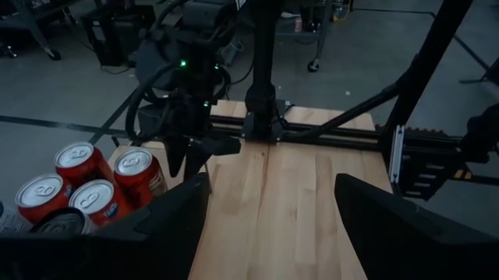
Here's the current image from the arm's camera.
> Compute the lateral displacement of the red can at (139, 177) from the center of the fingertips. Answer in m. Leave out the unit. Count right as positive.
-0.169
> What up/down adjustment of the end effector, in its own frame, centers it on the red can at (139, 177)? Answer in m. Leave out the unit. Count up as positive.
-0.112
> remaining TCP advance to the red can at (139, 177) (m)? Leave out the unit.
0.219
